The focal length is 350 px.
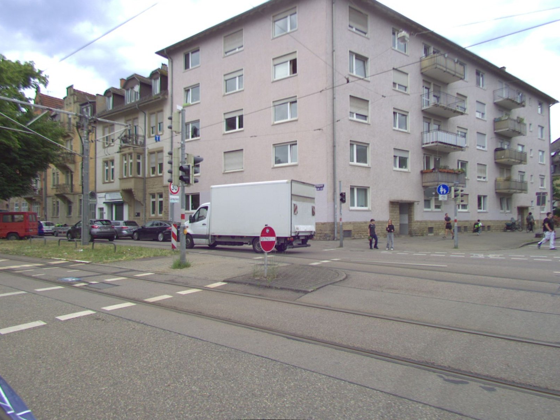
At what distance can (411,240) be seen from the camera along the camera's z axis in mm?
23939

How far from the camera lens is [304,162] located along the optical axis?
2230cm

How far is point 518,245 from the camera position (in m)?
20.5

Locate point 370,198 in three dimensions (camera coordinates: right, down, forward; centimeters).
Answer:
(610, -77, 2380)

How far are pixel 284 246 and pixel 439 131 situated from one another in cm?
1761

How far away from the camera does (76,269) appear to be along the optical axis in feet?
35.2

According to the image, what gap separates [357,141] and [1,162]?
2259cm

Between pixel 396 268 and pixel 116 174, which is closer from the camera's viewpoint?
pixel 396 268

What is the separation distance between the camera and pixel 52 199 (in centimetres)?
4186

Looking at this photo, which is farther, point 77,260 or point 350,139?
point 350,139

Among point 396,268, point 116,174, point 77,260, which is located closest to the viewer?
point 396,268

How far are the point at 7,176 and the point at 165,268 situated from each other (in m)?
16.8

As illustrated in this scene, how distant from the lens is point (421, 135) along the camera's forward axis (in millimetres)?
27547

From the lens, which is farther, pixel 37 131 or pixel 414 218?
pixel 414 218

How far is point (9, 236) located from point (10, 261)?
37.6 ft

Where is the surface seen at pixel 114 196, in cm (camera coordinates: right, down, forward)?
(-1644, -126, 3432)

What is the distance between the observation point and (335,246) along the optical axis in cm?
1988

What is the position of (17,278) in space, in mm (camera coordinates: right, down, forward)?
(-7027, 1789, 9186)

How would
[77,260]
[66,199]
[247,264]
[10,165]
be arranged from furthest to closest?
[66,199], [10,165], [77,260], [247,264]

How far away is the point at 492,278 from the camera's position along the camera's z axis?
8422mm

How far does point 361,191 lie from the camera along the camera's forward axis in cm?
2401

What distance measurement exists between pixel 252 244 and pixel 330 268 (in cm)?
585

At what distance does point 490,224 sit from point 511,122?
984 centimetres
